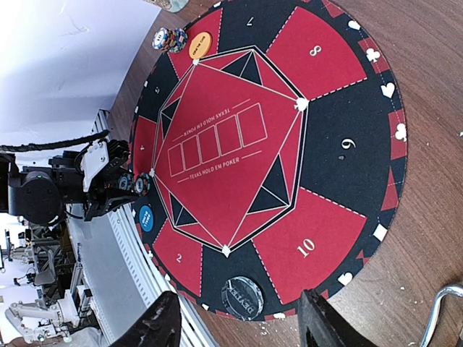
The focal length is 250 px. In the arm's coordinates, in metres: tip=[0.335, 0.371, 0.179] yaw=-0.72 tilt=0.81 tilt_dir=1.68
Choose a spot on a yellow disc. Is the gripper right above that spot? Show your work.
Yellow disc: pixel (200, 46)
Spot straight below the gripper: (340, 239)
Offset right in the picture ≈ -0.186 m
Offset up in the picture ≈ 0.281 m
Picture right, in the arm's axes = (cos(yaw), sin(yaw)) = (cos(-0.72), sin(-0.72)) = (0.752, -0.659)
Picture up, in the arm's axes = (-sin(yaw), cos(yaw)) = (0.659, 0.752)
Move = offset right × picture right + offset up × picture up = -0.186 × (0.752, -0.659) + 0.281 × (0.659, 0.752) = (0.045, 0.334) m
New position = tip + move = (0.335, 0.371) + (0.045, 0.334) = (0.380, 0.705) m
Distance to move = √(0.045² + 0.334²) = 0.337 m
Lined up (within 0.02 m)? 0.337 ≥ 0.02, so no
